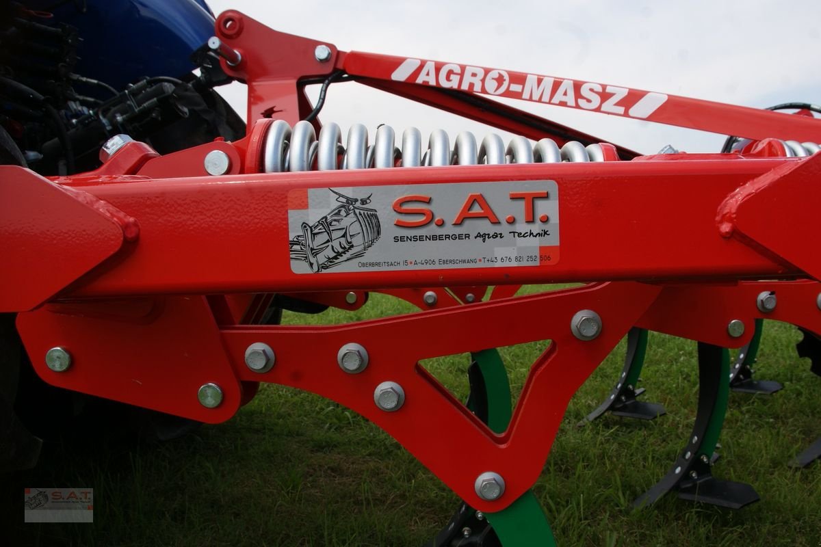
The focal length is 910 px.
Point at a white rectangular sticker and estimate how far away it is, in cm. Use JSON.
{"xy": [423, 227], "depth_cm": 85.8}
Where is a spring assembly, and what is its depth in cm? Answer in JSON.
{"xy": [410, 149], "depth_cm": 105.1}
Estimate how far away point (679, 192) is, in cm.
84.9
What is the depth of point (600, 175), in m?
0.851
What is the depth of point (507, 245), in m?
0.855
